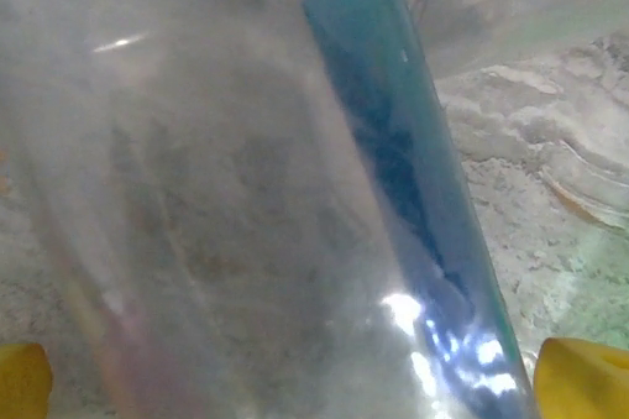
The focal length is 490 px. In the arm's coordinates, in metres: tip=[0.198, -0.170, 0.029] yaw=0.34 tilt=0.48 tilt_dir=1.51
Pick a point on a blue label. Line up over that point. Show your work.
Blue label: at (407, 161)
Spot straight below the gripper: (277, 344)
Gap right in the image ≈ 0.028 m
Gap up in the image ≈ 0.041 m
Image right, in the arm's axes = (cos(yaw), sin(yaw)) = (cos(0.34), sin(0.34)) = (0.943, 0.333)
Image up, in the arm's axes = (-sin(yaw), cos(yaw)) = (-0.333, 0.943)
Move = gap right * image right + gap up * image up = 0.028 * (0.943, 0.333) + 0.041 * (-0.333, 0.943) = (0.013, 0.048) m
Goal = tip + move = (0.198, -0.170) + (0.013, 0.048) = (0.211, -0.122) m
Distance to move = sqrt(0.013^2 + 0.048^2) = 0.050 m
Lined up before the move (within 0.02 m)? 0.050 >= 0.02, so no
